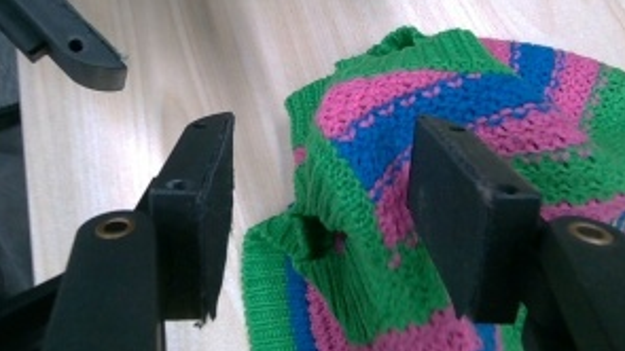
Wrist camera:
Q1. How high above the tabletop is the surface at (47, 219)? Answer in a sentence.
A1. It's 0.0cm up.

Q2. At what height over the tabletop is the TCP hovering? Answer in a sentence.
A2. The drop is 7.5cm.

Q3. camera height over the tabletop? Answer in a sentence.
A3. The camera is at 18.3cm.

